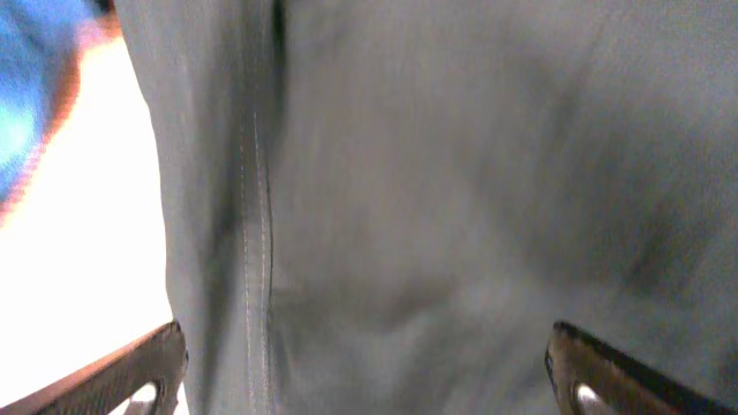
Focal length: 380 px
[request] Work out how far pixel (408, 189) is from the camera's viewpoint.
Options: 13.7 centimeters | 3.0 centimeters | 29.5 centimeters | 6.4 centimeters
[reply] 13.7 centimeters
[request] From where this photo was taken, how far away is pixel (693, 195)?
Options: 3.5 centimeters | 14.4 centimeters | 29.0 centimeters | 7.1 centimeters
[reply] 14.4 centimeters
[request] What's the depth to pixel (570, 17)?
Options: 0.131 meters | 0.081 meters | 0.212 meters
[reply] 0.131 meters
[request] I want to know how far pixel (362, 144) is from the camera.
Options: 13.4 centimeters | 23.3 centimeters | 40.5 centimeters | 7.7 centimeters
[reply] 13.4 centimeters
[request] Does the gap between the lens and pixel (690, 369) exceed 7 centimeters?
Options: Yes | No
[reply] Yes
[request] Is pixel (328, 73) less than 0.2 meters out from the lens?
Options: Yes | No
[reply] Yes
